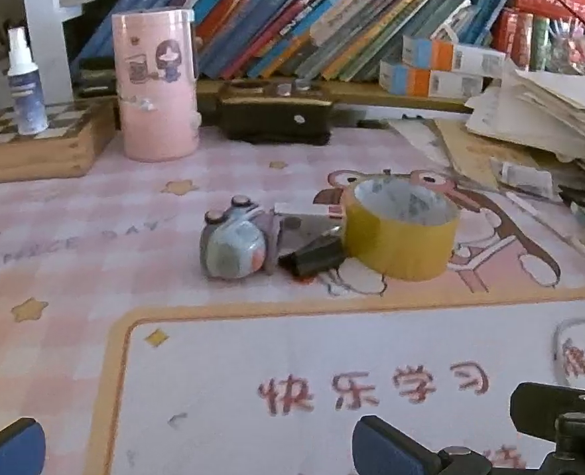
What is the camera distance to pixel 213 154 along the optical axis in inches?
21.02

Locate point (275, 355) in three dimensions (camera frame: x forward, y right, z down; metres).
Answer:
(0.279, -0.009, 0.068)

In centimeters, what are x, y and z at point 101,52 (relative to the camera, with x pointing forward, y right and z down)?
(62.1, -25.2, -26.6)

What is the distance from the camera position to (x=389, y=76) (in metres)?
0.659

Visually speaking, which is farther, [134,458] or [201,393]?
[201,393]

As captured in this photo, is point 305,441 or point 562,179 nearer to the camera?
point 305,441

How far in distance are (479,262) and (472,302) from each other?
0.056 meters

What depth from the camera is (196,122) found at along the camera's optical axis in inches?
20.63

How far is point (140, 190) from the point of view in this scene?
17.86 inches

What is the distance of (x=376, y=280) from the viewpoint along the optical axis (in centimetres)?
34.9

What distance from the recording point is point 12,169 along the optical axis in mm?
462

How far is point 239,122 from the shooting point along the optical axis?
553 mm

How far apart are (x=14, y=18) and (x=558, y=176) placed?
87.7cm

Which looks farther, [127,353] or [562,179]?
[562,179]

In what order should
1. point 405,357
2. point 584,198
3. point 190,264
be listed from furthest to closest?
point 584,198
point 190,264
point 405,357

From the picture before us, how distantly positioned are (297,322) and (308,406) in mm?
67

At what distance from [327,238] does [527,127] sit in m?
0.383

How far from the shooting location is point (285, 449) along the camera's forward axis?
224mm

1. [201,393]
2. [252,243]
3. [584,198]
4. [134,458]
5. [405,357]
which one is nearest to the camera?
[134,458]

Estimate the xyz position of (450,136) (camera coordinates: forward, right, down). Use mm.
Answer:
(596, 200, -129)

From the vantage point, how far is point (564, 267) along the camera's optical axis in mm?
386

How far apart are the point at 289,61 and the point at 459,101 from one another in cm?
24.6

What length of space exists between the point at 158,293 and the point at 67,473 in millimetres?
145
